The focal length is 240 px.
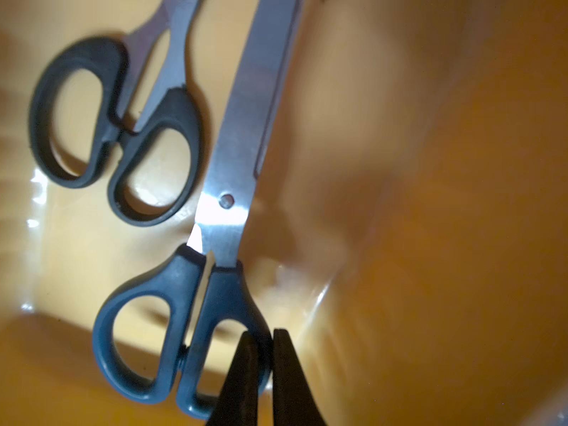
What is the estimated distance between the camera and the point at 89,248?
0.316 feet

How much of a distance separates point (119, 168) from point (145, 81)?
0.030 m

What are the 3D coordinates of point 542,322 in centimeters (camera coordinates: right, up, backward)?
(5.6, -2.2, -5.8)

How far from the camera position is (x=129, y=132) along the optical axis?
3.18 inches

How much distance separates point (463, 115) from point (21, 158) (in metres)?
0.156

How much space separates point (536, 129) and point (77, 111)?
14.1 centimetres

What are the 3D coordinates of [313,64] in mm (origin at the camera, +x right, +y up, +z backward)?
(10, 49, -84)

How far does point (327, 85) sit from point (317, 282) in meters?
0.078

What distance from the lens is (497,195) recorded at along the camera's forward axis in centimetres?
7.3

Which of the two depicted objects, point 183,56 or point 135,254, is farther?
point 135,254

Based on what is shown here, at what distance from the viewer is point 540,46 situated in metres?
0.071

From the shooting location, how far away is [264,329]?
0.282 ft

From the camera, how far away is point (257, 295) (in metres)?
0.114

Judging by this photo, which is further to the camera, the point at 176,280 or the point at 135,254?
the point at 135,254

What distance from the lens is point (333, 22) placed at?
0.081 m

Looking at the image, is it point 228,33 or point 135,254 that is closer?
point 228,33

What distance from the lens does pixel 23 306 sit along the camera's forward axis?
0.099 meters
